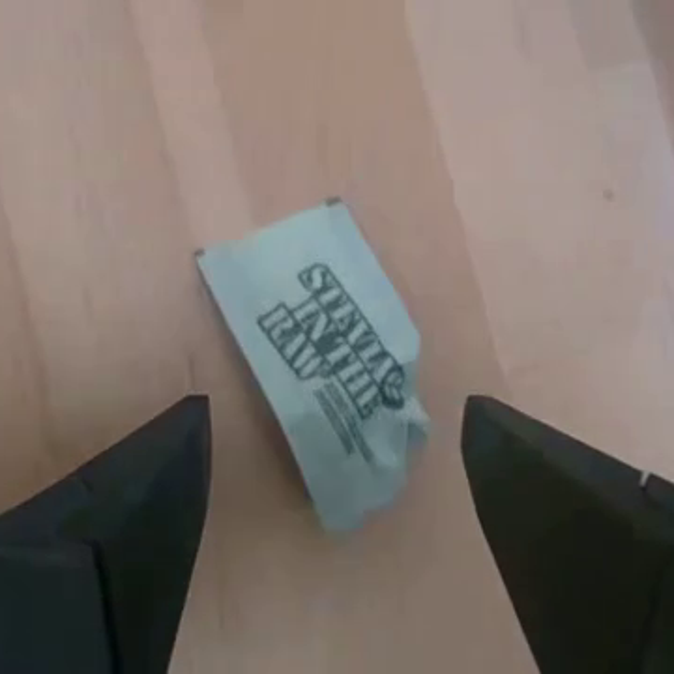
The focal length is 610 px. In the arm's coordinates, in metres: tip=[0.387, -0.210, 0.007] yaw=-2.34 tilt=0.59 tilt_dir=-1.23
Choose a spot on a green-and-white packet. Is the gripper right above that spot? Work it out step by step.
Green-and-white packet: at (321, 326)
Going straight down, the gripper lands at: (325, 438)
Offset right in the image: about 0.000 m
Offset up in the image: about 0.021 m
Image right, in the arm's axes = (cos(yaw), sin(yaw)) = (cos(-2.34), sin(-2.34)) = (-0.696, -0.718)
Image up, in the arm's axes = (-sin(yaw), cos(yaw)) = (0.718, -0.696)
Move = offset right * image right + offset up * image up = 0.000 * (-0.696, -0.718) + 0.021 * (0.718, -0.696) = (0.015, -0.015) m
Goal = tip + move = (0.387, -0.210) + (0.015, -0.015) = (0.402, -0.225) m
Length of the move = sqrt(0.015^2 + (-0.015)^2) = 0.021 m
Lined up (within 0.02 m)? 0.021 >= 0.02, so no
